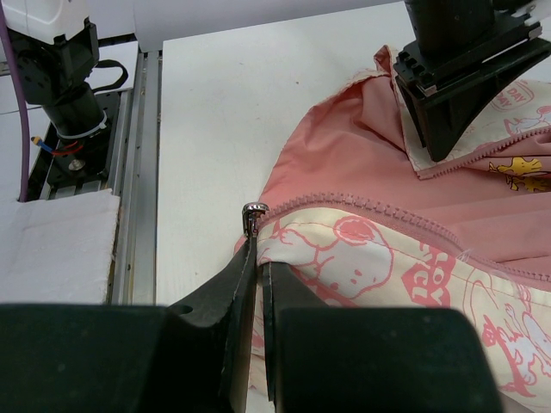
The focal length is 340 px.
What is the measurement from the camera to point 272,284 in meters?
0.094

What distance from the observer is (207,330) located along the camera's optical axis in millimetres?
44

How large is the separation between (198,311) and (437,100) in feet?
0.881

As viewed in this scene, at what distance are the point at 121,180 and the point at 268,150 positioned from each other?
0.182m

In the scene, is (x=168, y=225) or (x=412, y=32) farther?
(x=412, y=32)

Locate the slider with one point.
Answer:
[252, 215]

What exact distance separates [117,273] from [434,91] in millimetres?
318

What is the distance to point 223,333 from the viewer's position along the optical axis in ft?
0.144

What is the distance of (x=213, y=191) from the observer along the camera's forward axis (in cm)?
37.2

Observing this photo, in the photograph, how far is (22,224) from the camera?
1.188ft

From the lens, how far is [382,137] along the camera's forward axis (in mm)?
383

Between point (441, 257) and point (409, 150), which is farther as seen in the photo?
point (409, 150)

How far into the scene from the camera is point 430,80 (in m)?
0.262

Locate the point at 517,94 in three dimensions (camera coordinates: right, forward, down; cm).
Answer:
(25.4, 35.0, -12.3)

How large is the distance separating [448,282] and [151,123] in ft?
1.522

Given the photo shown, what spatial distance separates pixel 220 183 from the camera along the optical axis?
37.9 centimetres

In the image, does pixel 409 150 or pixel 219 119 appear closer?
pixel 409 150

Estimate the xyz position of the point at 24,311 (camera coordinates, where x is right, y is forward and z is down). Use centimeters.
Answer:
(-2.6, 3.4, 1.0)
